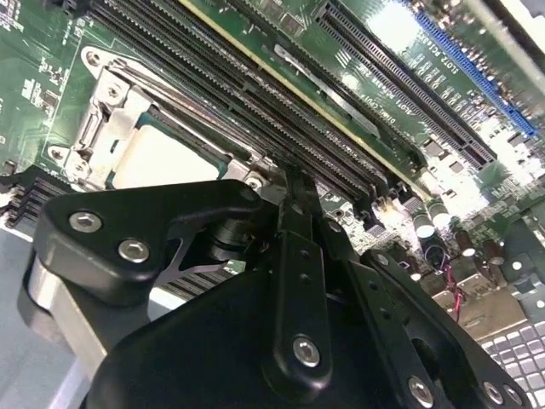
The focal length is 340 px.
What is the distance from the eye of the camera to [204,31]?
12.0 centimetres

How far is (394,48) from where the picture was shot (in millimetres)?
120

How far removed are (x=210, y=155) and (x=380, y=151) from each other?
0.07 m

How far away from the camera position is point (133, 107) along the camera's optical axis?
137 millimetres

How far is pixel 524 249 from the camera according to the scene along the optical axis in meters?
0.16

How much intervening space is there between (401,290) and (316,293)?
1.55 inches

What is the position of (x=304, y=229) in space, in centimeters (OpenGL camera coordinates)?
(1.1, -0.9, -11.3)

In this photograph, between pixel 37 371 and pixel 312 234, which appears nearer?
pixel 312 234

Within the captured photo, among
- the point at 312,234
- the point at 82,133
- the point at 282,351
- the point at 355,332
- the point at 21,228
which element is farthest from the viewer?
the point at 21,228

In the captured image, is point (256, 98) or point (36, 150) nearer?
point (256, 98)

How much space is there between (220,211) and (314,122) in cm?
6.1

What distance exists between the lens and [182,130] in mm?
144

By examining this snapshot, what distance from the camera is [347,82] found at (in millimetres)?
129

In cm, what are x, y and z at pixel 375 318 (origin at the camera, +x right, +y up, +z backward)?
(2.5, -2.7, -7.9)

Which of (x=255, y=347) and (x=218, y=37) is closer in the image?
(x=255, y=347)

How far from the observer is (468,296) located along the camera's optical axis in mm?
175

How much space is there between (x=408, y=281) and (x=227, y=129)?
3.65 inches

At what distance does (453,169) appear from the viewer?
0.480ft

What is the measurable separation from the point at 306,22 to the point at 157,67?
0.196ft

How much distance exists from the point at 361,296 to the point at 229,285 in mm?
34

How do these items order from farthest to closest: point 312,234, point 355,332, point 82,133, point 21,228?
point 21,228 > point 82,133 > point 312,234 > point 355,332

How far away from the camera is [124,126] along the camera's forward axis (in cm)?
14.3

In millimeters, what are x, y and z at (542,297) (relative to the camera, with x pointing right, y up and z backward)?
(122, -43, -150)
